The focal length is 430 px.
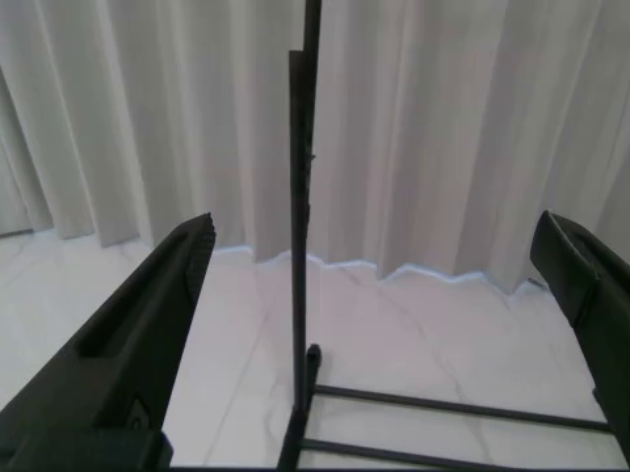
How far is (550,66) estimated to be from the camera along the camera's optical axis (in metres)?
1.042

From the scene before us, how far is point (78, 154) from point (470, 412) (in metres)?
1.323

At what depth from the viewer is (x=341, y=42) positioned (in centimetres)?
111.2

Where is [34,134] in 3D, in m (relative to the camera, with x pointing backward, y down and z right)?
(-1.357, -0.315, -0.862)

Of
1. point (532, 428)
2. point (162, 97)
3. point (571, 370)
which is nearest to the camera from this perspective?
point (532, 428)

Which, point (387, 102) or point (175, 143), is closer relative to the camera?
point (387, 102)

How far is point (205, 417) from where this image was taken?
92.8cm

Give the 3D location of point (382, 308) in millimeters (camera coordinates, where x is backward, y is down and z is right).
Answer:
(-1257, 218, 204)

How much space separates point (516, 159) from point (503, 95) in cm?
19.2

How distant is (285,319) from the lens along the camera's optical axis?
3.942ft

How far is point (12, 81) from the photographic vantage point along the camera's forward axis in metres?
1.281

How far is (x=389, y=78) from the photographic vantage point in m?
1.135

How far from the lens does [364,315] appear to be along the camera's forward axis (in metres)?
1.227

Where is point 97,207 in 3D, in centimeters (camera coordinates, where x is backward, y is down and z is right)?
(-143.6, -9.2, -71.0)

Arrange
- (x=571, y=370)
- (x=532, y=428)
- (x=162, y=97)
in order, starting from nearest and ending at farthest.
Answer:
(x=532, y=428) → (x=571, y=370) → (x=162, y=97)

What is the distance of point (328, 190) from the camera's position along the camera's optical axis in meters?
1.319

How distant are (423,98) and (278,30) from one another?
16.89 inches

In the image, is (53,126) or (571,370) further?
(53,126)

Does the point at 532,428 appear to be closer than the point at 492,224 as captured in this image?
Yes

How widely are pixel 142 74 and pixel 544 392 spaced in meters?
1.366

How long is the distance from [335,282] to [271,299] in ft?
0.709

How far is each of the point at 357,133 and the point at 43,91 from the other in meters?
0.931

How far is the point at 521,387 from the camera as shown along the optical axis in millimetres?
1007
